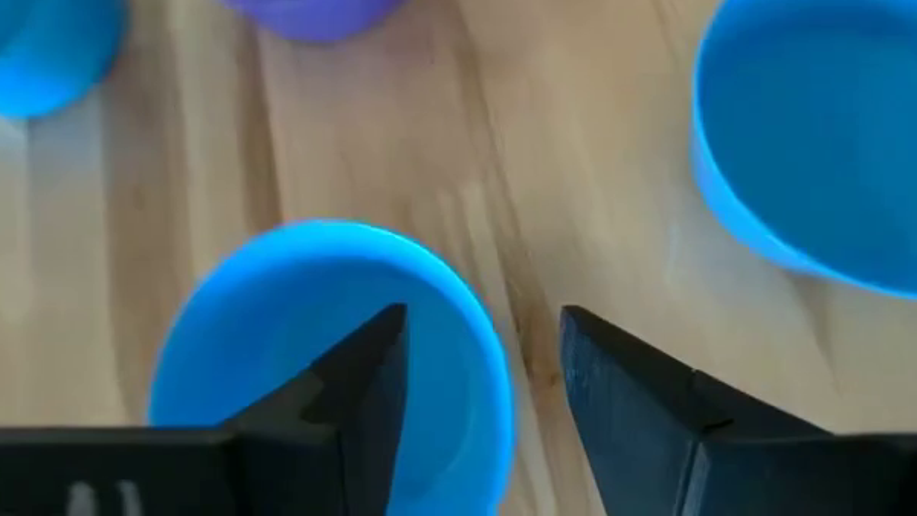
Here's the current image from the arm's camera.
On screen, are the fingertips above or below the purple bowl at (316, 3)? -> Below
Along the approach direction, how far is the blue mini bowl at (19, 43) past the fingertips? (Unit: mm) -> 126 millimeters
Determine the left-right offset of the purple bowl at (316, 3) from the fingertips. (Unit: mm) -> Left: 62 millimeters
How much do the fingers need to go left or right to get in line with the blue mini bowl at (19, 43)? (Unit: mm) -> Left: 192 millimeters
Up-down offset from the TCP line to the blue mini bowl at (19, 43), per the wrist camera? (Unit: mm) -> Up: 65 millimeters
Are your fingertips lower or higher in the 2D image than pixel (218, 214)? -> Lower
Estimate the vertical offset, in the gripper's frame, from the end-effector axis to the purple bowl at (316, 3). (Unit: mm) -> Up: 79 millimeters
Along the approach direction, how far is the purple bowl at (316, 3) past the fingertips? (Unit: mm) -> 118 millimeters
